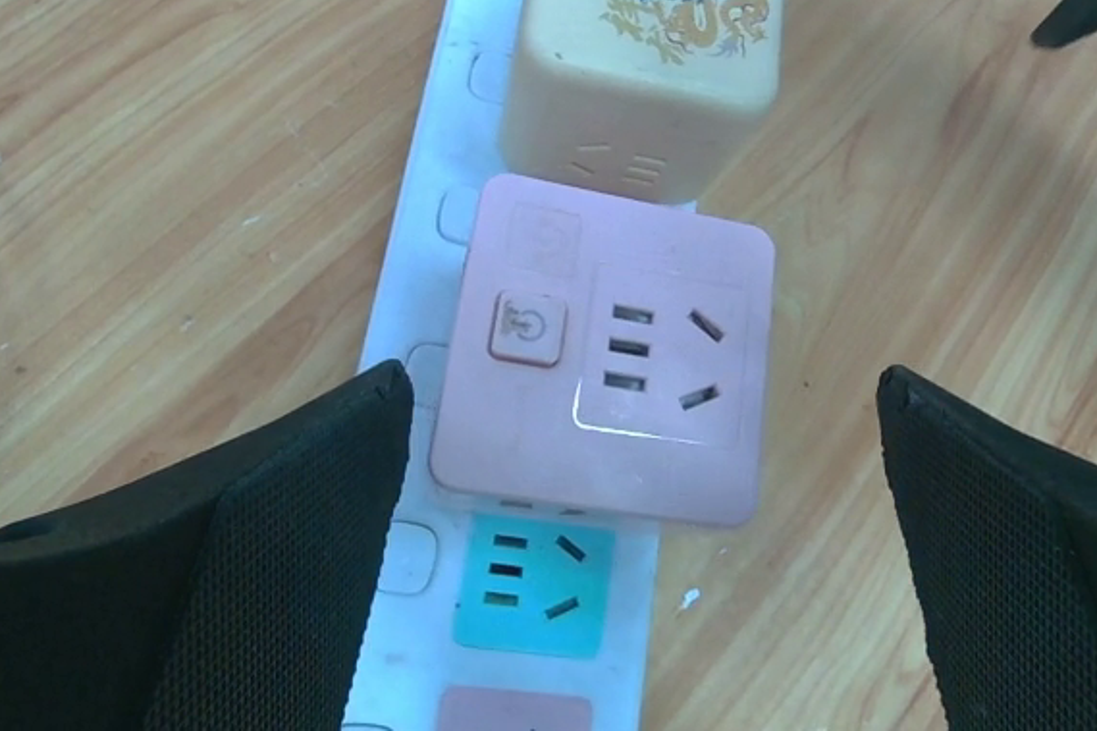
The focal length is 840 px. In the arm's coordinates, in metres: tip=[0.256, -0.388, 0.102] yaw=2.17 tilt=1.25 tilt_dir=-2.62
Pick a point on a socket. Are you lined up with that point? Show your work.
Socket: at (421, 288)
Going straight down, the gripper lands at: (639, 381)
Offset right in the image ≈ -0.044 m
Offset up in the image ≈ 0.033 m
Image right, in the arm's axes = (cos(yaw), sin(yaw)) = (cos(2.17), sin(2.17)) = (-0.564, 0.826)
Image up, in the arm's axes = (-sin(yaw), cos(yaw)) = (-0.826, -0.564)
Move = offset right × image right + offset up × image up = -0.044 × (-0.564, 0.826) + 0.033 × (-0.826, -0.564) = (-0.002, -0.055) m
New position = tip + move = (0.256, -0.388) + (-0.002, -0.055) = (0.254, -0.443) m
Length of the move = √((-0.002)² + (-0.055)²) = 0.055 m
Lined up (within 0.02 m)? 0.055 ≥ 0.02, so no
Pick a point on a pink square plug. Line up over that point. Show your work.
Pink square plug: at (662, 307)
Going straight down, the gripper lands at: (639, 381)
Offset right in the image ≈ 0.004 m
Offset up in the image ≈ 0.014 m
Image right, in the arm's axes = (cos(yaw), sin(yaw)) = (cos(2.17), sin(2.17)) = (-0.564, 0.826)
Image up, in the arm's axes = (-sin(yaw), cos(yaw)) = (-0.826, -0.564)
Move = offset right × image right + offset up × image up = 0.004 × (-0.564, 0.826) + 0.014 × (-0.826, -0.564) = (-0.014, -0.005) m
New position = tip + move = (0.256, -0.388) + (-0.014, -0.005) = (0.242, -0.393) m
Length of the move = √((-0.014)² + (-0.005)²) = 0.015 m
Lined up already (within 0.02 m)? 0.015 < 0.02, so yes
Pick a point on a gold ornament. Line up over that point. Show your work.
Gold ornament: at (642, 18)
Going straight down, the gripper lands at: (639, 381)
Offset right in the image ≈ -0.002 m
Offset up in the image ≈ 0.077 m
Image right, in the arm's axes = (cos(yaw), sin(yaw)) = (cos(2.17), sin(2.17)) = (-0.564, 0.826)
Image up, in the arm's axes = (-sin(yaw), cos(yaw)) = (-0.826, -0.564)
Move = offset right × image right + offset up × image up = -0.002 × (-0.564, 0.826) + 0.077 × (-0.826, -0.564) = (-0.062, -0.045) m
New position = tip + move = (0.256, -0.388) + (-0.062, -0.045) = (0.194, -0.433) m
Length of the move = √((-0.062)² + (-0.045)²) = 0.077 m
Lined up already (within 0.02 m)? 0.077 ≥ 0.02, so no
